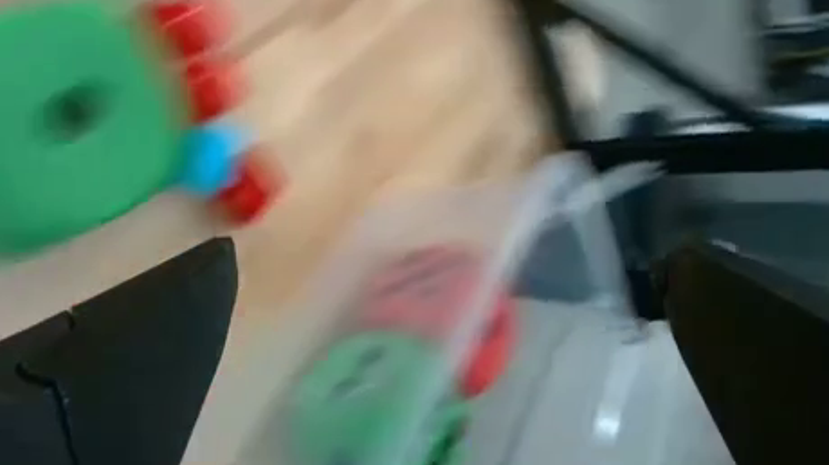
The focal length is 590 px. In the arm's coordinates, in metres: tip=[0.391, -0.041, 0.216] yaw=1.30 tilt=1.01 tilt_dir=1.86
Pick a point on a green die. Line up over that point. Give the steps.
Green die: at (22, 103)
Going straight down, the gripper lands at: (77, 245)
Error right in the picture ~ -0.022 m
Error up in the picture ~ 0.045 m
Picture right, in the arm's axes = (cos(yaw), sin(yaw)) = (cos(1.30), sin(1.30)) = (0.267, 0.964)
Picture up, in the arm's axes = (-sin(yaw), cos(yaw)) = (-0.964, 0.267)
Move = error right * picture right + error up * picture up = -0.022 * (0.267, 0.964) + 0.045 * (-0.964, 0.267) = (-0.049, -0.009) m
Target = tip + move = (0.391, -0.041) + (-0.049, -0.009) = (0.342, -0.050) m
Length of the move = sqrt((-0.049)**2 + (-0.009)**2) = 0.050 m
Lined up before moving (within 0.02 m)? 0.050 >= 0.02, so no
